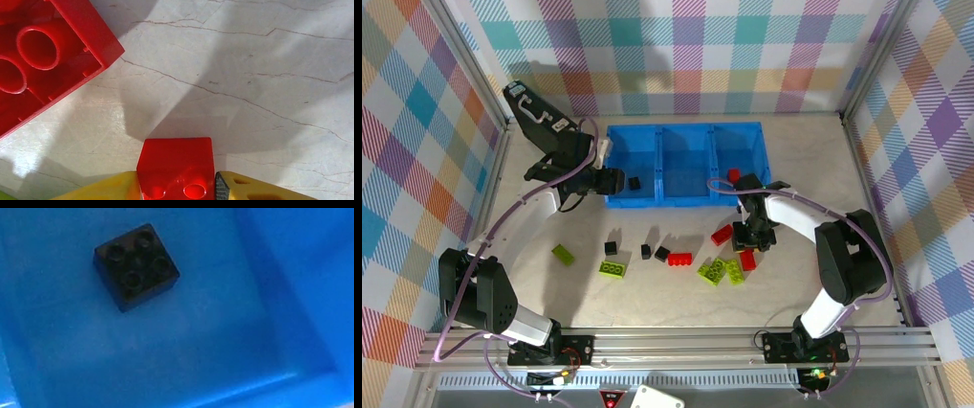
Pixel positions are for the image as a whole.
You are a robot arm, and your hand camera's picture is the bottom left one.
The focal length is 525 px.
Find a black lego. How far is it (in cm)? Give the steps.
Position in the image: (137, 267)
Opposite edges: (104, 284), (165, 249)
Apparent size = √((165 − 104)² + (284 − 249)²) = 70 px
True size ≈ 3.5 cm
Depth = focal length × true size ÷ apparent size = 525 × 3.5 ÷ 70 = 26.2 cm
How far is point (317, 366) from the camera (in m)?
0.25
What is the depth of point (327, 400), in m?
0.23
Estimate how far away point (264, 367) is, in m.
0.28
